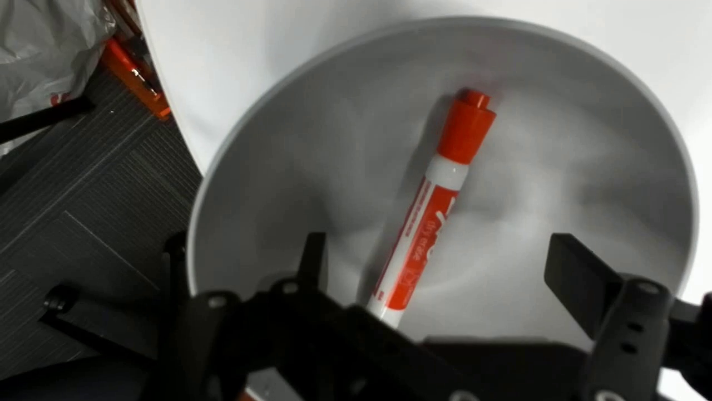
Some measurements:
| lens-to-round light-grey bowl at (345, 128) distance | 17.0 centimetres. |
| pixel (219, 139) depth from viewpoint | 18.3 centimetres. |
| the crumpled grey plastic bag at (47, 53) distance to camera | 71.7 centimetres. |
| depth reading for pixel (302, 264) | 12.9 centimetres. |
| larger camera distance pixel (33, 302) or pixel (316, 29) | Pixel (33, 302). |
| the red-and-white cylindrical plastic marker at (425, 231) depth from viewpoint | 17.9 centimetres. |
